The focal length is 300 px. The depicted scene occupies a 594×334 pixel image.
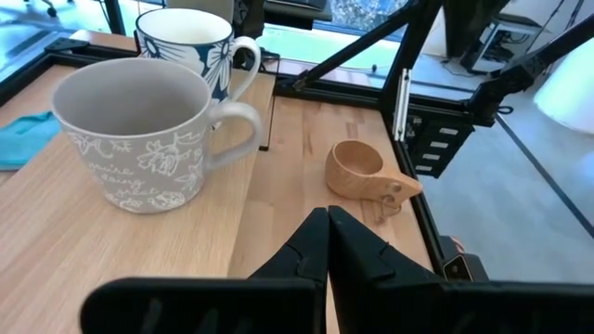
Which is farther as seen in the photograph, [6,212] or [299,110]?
[299,110]

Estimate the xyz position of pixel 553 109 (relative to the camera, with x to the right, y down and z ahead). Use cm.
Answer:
(227.7, -54.3, 266.8)

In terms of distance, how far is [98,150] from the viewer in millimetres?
188

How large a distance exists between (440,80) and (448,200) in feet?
5.488

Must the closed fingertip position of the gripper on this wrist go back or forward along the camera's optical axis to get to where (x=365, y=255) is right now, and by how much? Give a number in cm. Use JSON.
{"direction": "back", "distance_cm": 4.1}

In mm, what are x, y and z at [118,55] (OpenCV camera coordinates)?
(-407, -258, 667)

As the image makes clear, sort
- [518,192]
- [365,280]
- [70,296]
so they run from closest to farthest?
[365,280]
[70,296]
[518,192]

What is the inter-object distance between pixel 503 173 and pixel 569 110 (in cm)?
122.1

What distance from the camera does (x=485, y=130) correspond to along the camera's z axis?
236.7 centimetres

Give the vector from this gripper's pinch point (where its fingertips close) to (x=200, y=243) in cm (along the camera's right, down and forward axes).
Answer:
(-8.9, 3.9, 12.8)

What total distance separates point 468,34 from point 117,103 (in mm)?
386

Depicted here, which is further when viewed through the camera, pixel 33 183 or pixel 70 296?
pixel 33 183

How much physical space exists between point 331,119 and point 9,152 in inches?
21.18

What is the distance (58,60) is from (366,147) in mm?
657

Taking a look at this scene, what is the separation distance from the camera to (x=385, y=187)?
47.2 cm

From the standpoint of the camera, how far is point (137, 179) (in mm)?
210

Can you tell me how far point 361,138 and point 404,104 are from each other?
0.391 ft

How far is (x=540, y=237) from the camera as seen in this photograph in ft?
5.360

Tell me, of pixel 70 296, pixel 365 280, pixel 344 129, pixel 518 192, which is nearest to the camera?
pixel 365 280

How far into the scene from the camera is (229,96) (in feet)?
1.066

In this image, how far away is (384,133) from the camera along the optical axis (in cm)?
65.5

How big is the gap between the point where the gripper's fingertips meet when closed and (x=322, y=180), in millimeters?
411

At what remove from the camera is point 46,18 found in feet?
7.962

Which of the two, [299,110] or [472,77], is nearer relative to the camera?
[299,110]

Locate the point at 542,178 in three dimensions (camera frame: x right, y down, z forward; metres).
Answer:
(1.657, 0.056, 2.030)

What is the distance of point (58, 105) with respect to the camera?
0.195 meters

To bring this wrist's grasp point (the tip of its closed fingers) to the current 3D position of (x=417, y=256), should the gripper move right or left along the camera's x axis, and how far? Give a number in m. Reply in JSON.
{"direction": "right", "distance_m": 0.164}
